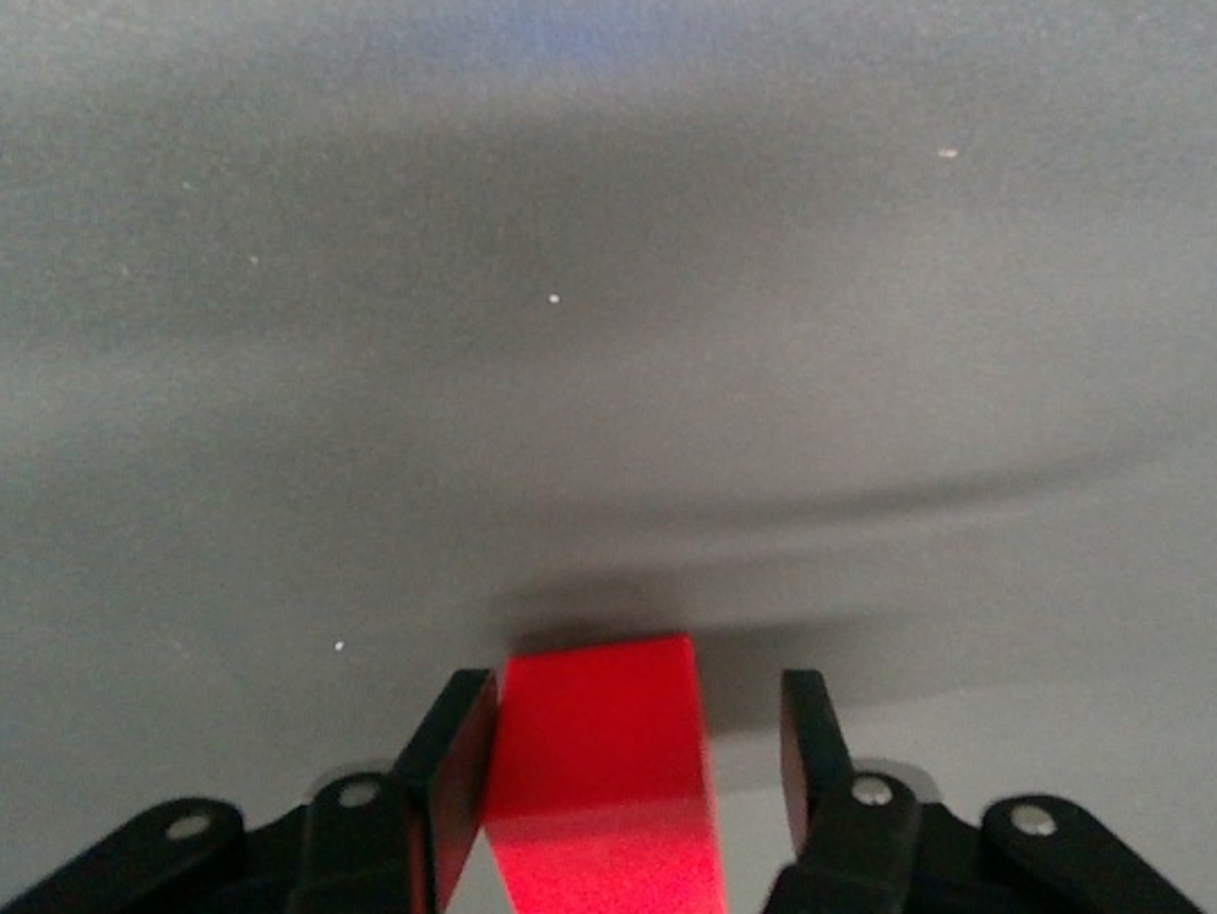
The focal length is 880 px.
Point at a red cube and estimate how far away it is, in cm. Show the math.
Position in the image: (597, 801)
Endpoints: (485, 807), (710, 778)
Apparent size = sqrt((710 - 485)^2 + (807 - 778)^2) = 227 px
True size ≈ 3.4 cm
Distance = focal length * true size / apparent size = 880 * 3.4 / 227 = 13.2 cm
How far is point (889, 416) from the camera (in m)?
0.141
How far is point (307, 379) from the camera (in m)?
0.132
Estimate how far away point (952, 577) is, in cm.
15.7
